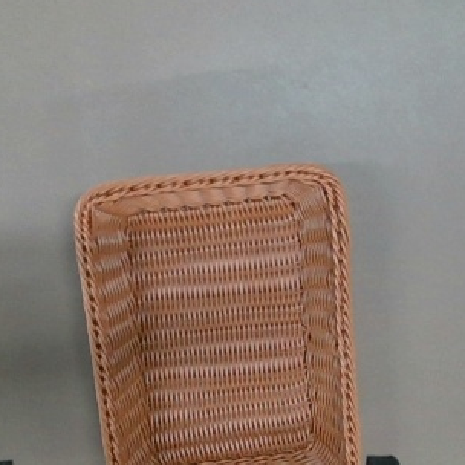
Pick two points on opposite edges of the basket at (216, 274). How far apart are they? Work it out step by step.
Actual size ≈ 23.9 cm
Edges: (93, 359), (351, 334)
Size in pixels = √((351 − 93)² + (359 − 334)²) = 259 px
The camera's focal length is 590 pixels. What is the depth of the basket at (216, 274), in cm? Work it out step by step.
Distance = focal length × actual size ÷ size in pixels = 590 × 23.9 ÷ 259 = 54.4 cm
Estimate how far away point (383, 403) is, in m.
0.62
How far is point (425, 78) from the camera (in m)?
0.57
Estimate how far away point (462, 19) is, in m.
0.56
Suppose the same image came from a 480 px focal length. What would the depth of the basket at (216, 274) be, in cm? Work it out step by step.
Distance = focal length × actual size ÷ size in pixels = 480 × 23.9 ÷ 259 = 44.3 cm
